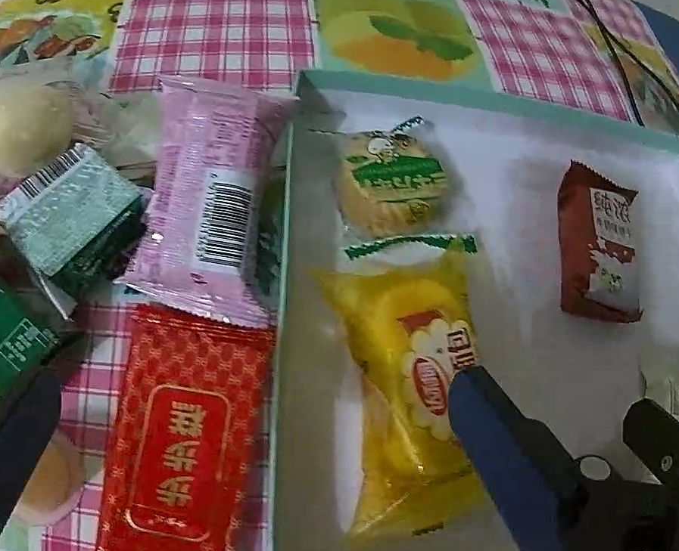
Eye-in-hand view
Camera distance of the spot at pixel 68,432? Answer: 16.0 cm or so.
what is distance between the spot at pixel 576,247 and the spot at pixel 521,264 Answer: It's about 3.0 cm.
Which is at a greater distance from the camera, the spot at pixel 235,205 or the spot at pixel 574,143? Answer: The spot at pixel 574,143 is the more distant one.
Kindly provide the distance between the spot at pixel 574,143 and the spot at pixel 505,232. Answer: The distance is about 9.1 cm.
